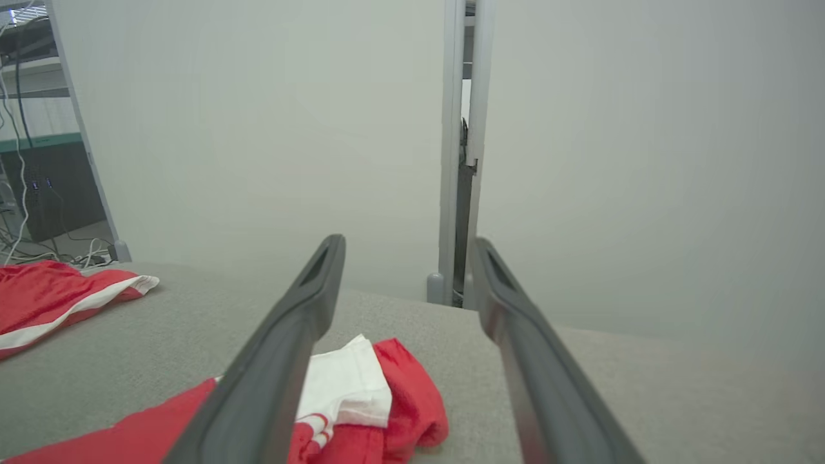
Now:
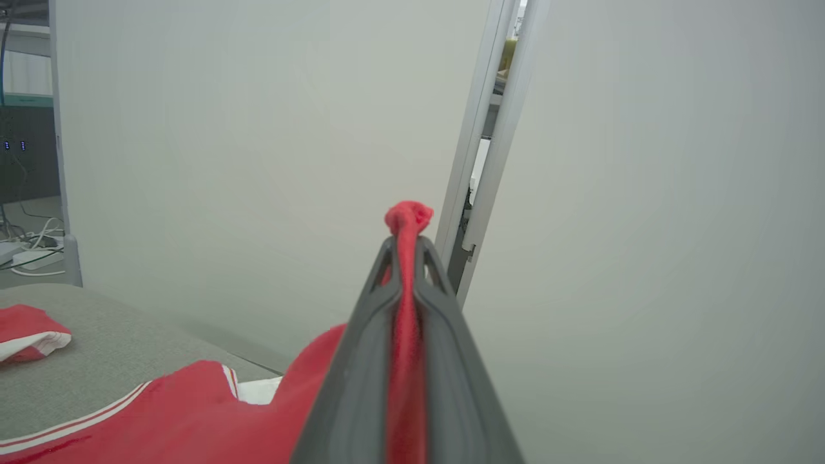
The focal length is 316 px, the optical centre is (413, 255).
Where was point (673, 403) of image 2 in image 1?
[685, 274]
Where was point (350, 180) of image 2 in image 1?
[356, 129]
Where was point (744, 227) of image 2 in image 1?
[721, 89]
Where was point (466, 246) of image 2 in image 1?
[470, 162]
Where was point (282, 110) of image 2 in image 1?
[283, 79]
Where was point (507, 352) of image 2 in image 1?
[524, 258]
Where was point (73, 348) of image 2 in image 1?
[161, 289]
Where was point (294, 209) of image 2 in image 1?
[311, 169]
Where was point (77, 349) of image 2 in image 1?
[164, 289]
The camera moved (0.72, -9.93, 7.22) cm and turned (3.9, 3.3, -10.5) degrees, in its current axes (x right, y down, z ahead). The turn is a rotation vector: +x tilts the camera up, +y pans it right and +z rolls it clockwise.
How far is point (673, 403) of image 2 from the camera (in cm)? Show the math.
Same point in image 1: (685, 274)
Lens distortion: too large to triangulate
Depth ≈ 55.7 cm
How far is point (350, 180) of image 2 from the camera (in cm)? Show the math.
Same point in image 1: (356, 129)
Lens distortion: small
Corrected for the turn = (356, 129) rotated by (-3.9, -3.3, 10.5) degrees = (361, 142)
Parallax in y = 142 - 180 = -38 px
Pixels from centre = 142 - 255 = -113 px
Depth = (focal length × move down - pixels from centre × move ahead) / parallax = (316 × (-9.93) - (-113) × 7.22) / (-38) = (-3137.88 - (-815.86)) / (-38) = -2322.02 / (-38) = 61.1 cm
